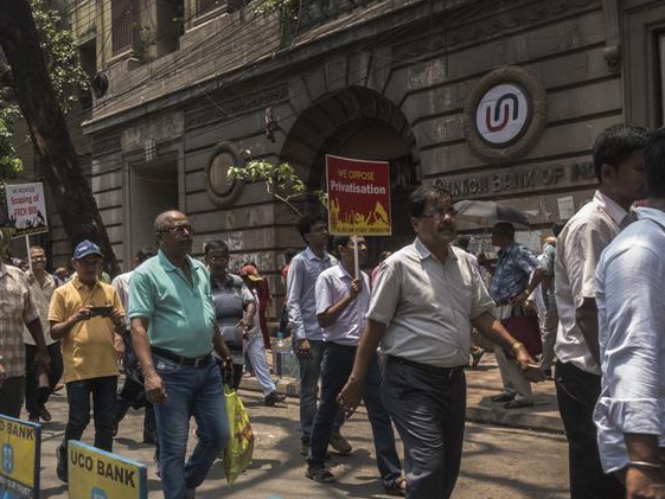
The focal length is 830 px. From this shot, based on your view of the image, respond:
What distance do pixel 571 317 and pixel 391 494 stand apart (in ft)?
8.13

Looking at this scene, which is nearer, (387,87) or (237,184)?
(387,87)

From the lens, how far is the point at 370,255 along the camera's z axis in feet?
56.0

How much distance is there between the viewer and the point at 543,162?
12.6 m

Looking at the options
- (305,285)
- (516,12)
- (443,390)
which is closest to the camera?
(443,390)

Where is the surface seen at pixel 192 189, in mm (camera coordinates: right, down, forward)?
(-3349, -1441, 19751)

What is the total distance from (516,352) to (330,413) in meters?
2.25

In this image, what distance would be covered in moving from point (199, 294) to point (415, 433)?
175cm

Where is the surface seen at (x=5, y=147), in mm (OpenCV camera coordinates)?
(-8293, -2580, 20848)

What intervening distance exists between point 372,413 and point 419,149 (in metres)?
9.46

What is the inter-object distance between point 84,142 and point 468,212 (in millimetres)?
17929

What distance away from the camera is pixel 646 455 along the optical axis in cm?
222

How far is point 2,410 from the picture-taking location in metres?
5.95

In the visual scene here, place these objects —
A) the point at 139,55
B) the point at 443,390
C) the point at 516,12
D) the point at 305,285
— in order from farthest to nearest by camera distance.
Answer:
1. the point at 139,55
2. the point at 516,12
3. the point at 305,285
4. the point at 443,390

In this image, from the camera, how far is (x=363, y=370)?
390 centimetres

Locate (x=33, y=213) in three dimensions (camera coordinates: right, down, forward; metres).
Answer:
(-4.26, -0.51, 11.71)

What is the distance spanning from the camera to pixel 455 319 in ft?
12.8

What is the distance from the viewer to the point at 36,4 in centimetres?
2528

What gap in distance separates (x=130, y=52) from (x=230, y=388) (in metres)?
18.4

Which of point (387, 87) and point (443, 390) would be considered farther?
point (387, 87)

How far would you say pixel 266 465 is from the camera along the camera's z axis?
6.48 metres

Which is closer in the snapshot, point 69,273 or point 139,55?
point 69,273

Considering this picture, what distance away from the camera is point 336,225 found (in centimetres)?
750
